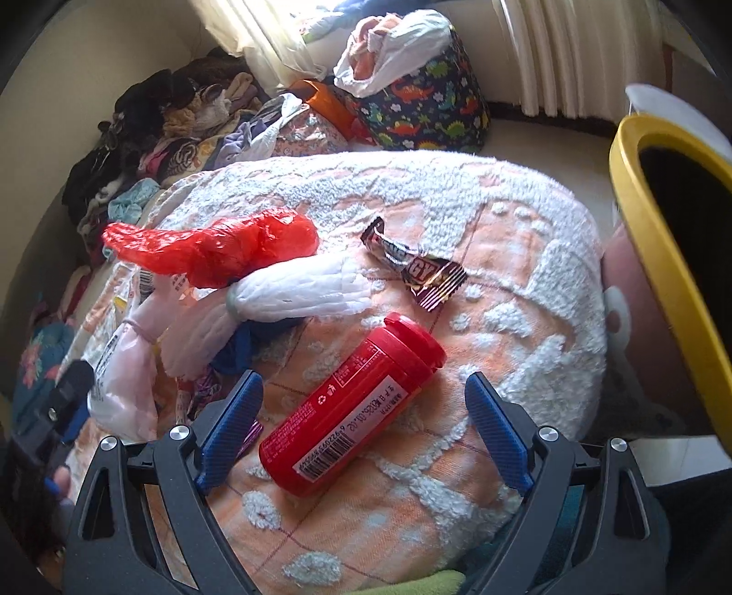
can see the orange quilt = 1.
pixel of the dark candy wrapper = 414,265
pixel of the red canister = 352,405
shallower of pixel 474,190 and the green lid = No green lid in this image.
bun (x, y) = Not in this picture.
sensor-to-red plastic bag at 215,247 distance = 5.3 in.
